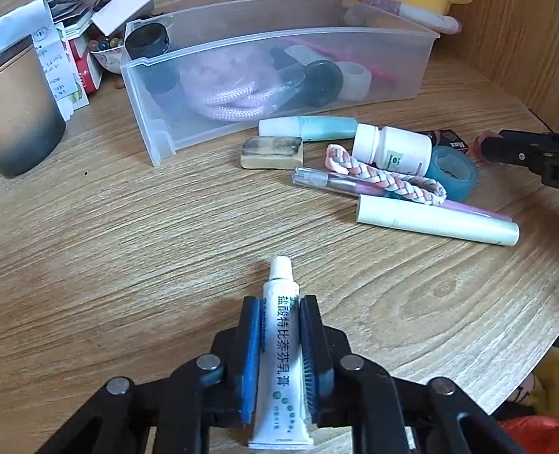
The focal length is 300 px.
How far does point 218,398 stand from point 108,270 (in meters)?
0.110

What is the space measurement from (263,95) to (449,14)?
39.7cm

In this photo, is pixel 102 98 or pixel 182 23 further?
pixel 102 98

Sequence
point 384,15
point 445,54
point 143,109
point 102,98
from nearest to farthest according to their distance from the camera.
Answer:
point 143,109, point 384,15, point 102,98, point 445,54

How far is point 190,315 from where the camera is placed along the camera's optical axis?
0.129 metres

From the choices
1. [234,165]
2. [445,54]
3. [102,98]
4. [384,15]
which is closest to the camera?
[234,165]

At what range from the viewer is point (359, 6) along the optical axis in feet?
0.863

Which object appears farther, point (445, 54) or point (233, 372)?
point (445, 54)

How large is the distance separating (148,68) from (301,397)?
0.177 meters

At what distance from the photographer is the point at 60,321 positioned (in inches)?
4.81

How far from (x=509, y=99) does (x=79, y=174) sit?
497 millimetres

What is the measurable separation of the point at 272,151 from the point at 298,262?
0.248 feet

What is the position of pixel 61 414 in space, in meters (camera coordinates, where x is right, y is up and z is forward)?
(-0.105, -0.090, 0.092)

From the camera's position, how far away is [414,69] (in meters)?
0.223

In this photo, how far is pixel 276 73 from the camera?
0.600ft

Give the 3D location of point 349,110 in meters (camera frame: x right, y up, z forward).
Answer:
(0.059, 0.098, 0.234)

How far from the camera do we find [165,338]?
0.121 meters

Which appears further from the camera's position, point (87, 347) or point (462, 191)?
point (462, 191)

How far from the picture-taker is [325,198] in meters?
0.172

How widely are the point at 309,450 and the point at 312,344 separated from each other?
0.052 m

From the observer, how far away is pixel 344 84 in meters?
0.213

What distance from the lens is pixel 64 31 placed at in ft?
0.624

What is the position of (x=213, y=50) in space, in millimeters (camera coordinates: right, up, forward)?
(-39, 104, 150)
